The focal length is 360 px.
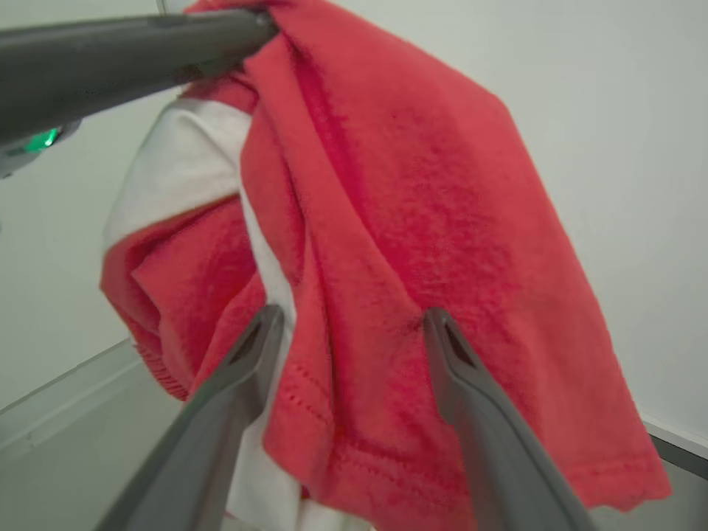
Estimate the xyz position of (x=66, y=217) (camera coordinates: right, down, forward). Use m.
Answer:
(-0.443, -0.074, 0.549)

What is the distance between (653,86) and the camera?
378mm

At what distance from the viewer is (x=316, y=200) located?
103 mm

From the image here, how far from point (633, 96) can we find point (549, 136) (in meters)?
0.098

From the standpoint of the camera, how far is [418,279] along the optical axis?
0.109 m

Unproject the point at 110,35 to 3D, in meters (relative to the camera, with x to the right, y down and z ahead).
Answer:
(-0.053, -0.050, 0.080)

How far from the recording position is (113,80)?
0.082m

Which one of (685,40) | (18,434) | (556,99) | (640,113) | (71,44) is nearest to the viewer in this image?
(71,44)

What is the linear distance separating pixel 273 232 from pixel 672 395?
2.172 ft

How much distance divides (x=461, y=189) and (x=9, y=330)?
0.678 m

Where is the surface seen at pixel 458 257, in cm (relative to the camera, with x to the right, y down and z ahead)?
(3.1, -0.3, 10.8)

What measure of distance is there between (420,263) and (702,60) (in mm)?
445

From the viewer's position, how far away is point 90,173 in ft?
1.871

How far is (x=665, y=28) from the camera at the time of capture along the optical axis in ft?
1.155

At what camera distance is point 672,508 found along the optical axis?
44.7 cm

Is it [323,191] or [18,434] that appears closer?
[323,191]

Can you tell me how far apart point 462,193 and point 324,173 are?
4.1 centimetres

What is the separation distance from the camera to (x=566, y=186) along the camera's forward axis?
0.483m

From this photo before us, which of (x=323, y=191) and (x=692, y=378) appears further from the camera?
(x=692, y=378)

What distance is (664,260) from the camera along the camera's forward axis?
1.432ft

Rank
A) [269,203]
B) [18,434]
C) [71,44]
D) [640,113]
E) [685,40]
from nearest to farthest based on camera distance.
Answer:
[71,44] < [269,203] < [685,40] < [640,113] < [18,434]

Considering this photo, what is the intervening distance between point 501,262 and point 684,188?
0.447 meters

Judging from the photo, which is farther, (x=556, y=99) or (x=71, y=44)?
(x=556, y=99)
